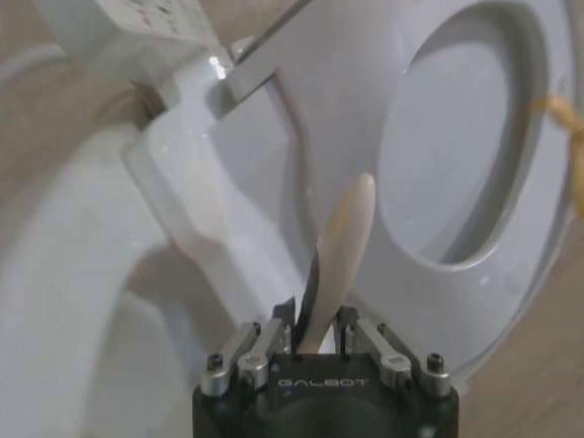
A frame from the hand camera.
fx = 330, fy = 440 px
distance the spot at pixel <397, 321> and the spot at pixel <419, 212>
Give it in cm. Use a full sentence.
The direct distance between the spot at pixel <397, 321> and the spot at pixel <419, 212> works out to 12.8cm.
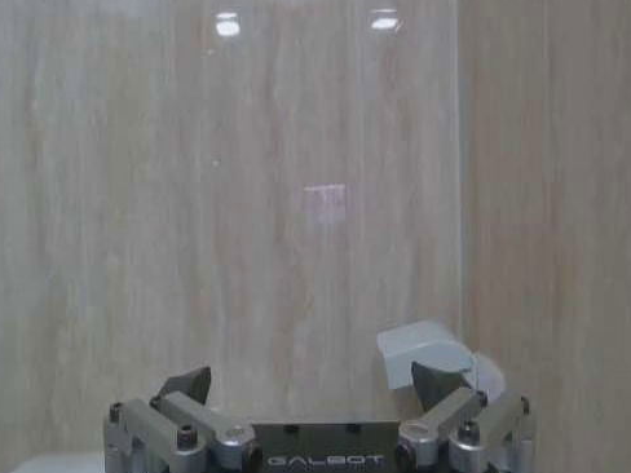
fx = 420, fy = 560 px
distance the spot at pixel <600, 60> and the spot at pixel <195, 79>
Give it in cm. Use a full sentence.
The direct distance between the spot at pixel <600, 60> and the spot at pixel <195, 79> works out to 55.3cm.
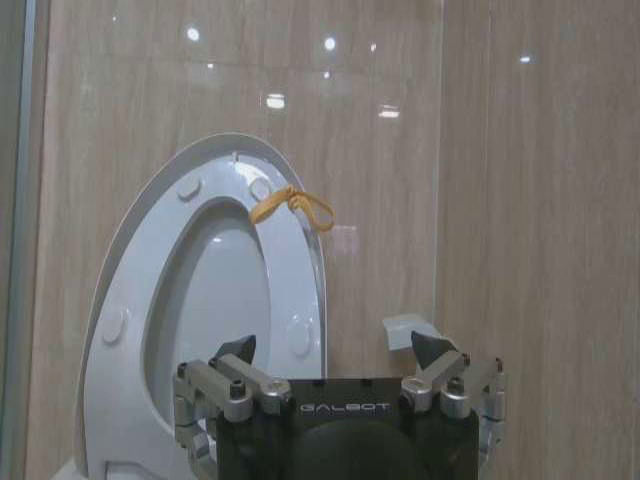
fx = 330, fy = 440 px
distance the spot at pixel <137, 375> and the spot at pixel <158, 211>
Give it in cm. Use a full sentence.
The direct distance between the spot at pixel <137, 375> and the spot at pixel <158, 211> works out to 21.5cm.
